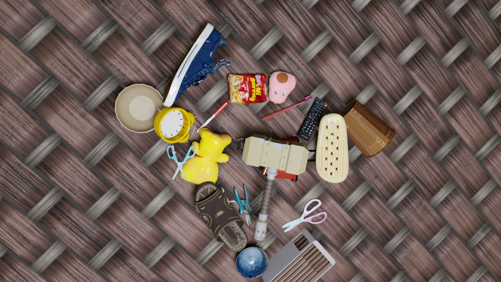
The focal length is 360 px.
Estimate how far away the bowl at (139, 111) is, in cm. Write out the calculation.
Opposite edges: (139, 83), (139, 133)
Actual size parallel to the image plane ≈ 15.7 cm
Apparent size = 133 - 83 = 50 px
Depth = focal length · actual size / apparent size = 360 · 15.7 / 50 = 113.0 cm
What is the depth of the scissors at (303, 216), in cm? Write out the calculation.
Opposite edges: (283, 231), (325, 211)
Actual size parallel to the image plane ≈ 16.7 cm
Apparent size = √((325 - 283)² + (231 - 211)²) = 47 px
Depth = focal length · actual size / apparent size = 360 · 16.7 / 47 = 127.9 cm
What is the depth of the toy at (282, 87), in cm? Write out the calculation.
Opposite edges: (280, 71), (280, 103)
Actual size parallel to the image plane ≈ 10.8 cm
Apparent size = 103 - 71 = 32 px
Depth = focal length · actual size / apparent size = 360 · 10.8 / 32 = 121.5 cm
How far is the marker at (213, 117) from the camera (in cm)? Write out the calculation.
Opposite edges: (227, 102), (196, 132)
Actual size parallel to the image plane ≈ 14.4 cm
Apparent size = √((227 - 196)² + (132 - 102)²) = 43 px
Depth = focal length · actual size / apparent size = 360 · 14.4 / 43 = 120.6 cm
